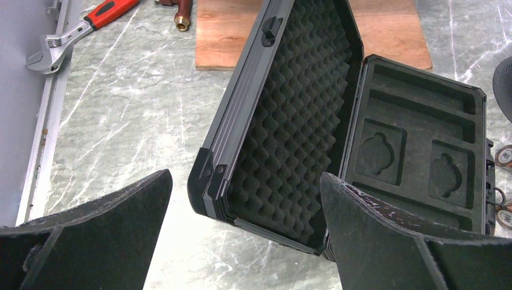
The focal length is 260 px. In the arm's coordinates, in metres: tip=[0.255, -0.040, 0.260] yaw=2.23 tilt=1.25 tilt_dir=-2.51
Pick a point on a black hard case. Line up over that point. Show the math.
Black hard case: at (406, 151)
Going straight down, the gripper lands at: (238, 200)
Error right in the picture ≈ 0.246 m
Error up in the picture ≈ 0.093 m
Picture right, in the arm's axes = (cos(yaw), sin(yaw)) = (cos(2.23), sin(2.23)) = (-0.612, 0.790)
Picture up, in the arm's axes = (-sin(yaw), cos(yaw)) = (-0.790, -0.612)
Move = error right * picture right + error up * picture up = 0.246 * (-0.612, 0.790) + 0.093 * (-0.790, -0.612) = (-0.224, 0.137) m
Goal = tip + move = (0.255, -0.040) + (-0.224, 0.137) = (0.031, 0.097) m
Length of the move = sqrt((-0.224)^2 + 0.137^2) = 0.263 m
Already lined up (within 0.02 m)? 0.263 >= 0.02, so no
